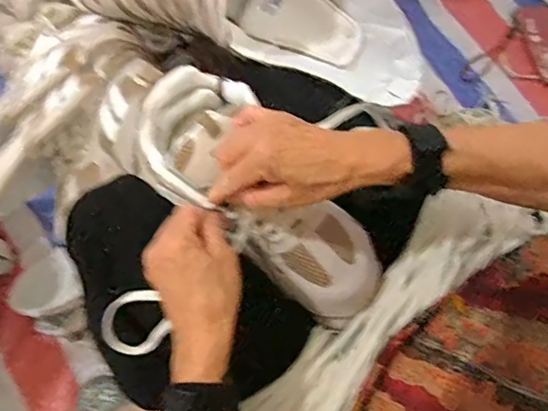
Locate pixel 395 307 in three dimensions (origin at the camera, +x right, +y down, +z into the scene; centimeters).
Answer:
(10.4, 8.7, 43.6)

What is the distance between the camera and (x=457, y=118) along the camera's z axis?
0.84 m

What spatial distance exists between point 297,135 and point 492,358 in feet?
0.67

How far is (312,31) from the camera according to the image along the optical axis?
0.58 m

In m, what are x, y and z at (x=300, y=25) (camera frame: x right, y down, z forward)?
(0.030, -0.205, 0.582)

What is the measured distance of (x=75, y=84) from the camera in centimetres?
55.5

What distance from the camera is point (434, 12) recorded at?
918 mm

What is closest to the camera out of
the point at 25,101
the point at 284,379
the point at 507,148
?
the point at 507,148

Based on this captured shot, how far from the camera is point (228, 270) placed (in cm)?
37.7

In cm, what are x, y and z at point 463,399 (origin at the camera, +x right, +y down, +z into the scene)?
(12.5, 12.8, 33.7)

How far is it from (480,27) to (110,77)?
67.7cm

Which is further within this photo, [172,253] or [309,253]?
[309,253]

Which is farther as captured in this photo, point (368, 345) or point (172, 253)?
point (368, 345)

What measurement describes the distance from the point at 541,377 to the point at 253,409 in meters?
0.22

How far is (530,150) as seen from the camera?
14.05 inches

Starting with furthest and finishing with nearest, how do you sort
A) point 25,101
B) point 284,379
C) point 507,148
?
point 25,101 → point 284,379 → point 507,148

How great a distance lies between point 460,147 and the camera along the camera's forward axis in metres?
0.36

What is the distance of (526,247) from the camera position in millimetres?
426

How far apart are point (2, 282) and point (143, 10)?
0.44 metres

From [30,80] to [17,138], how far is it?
0.235 feet

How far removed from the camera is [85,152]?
55.2cm

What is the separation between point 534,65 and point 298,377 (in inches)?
29.77

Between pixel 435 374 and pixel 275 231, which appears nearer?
pixel 435 374
